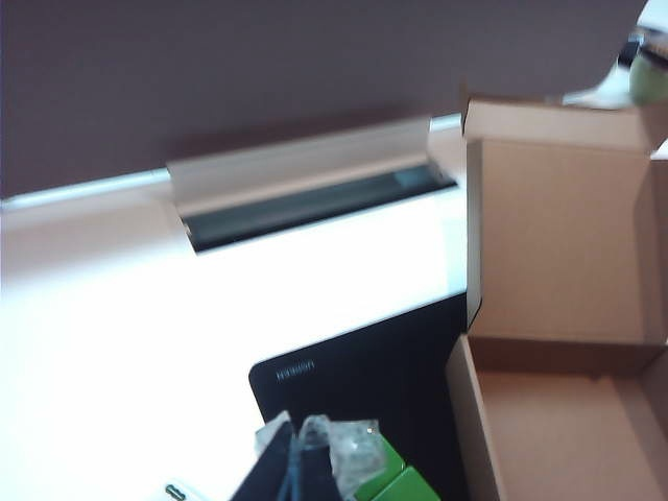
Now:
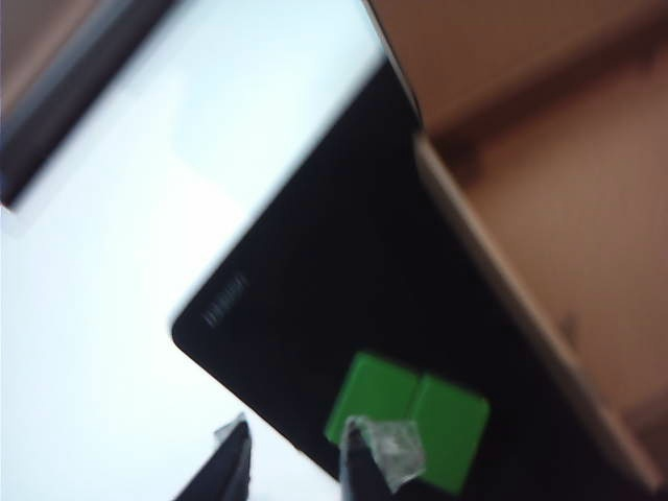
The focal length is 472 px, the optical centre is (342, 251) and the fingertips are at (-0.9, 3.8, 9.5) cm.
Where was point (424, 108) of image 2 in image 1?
[477, 319]
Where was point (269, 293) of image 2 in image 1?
[324, 381]
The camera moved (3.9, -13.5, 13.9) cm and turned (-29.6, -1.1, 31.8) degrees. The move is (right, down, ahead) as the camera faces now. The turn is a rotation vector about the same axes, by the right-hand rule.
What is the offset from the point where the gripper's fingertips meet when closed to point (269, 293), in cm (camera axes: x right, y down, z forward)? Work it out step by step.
In image 1: (324, 381)
Lens distortion: small
Without the rotation = (324, 381) rotated by (29.6, 1.1, -31.8) degrees = (336, 132)
Disparity in y = 132 - 293 = -161 px
Pixels from centre = 132 - 251 = -119 px
Depth = (focal length × move down - pixels from centre × move ahead) / disparity = (472 × (-13.5) - (-119) × 13.9) / (-161) = (-6372 - (-1654.1)) / (-161) = -4717.9 / (-161) = 29.3 cm
Right of the camera = (x - centre x) × depth / focal length = (269 - 342) × 29.3 / 472 = -4.5 cm
Down from the camera = (y - centre y) × depth / focal length = (293 - 251) × 29.3 / 472 = 2.6 cm
From the fingertips = (right, down, depth) - fingertips = (-4.5, 2.6, 29.3) - (-0.9, 3.8, 9.5) = (-3.6, -1.2, 19.8) cm
Between the fingers? no
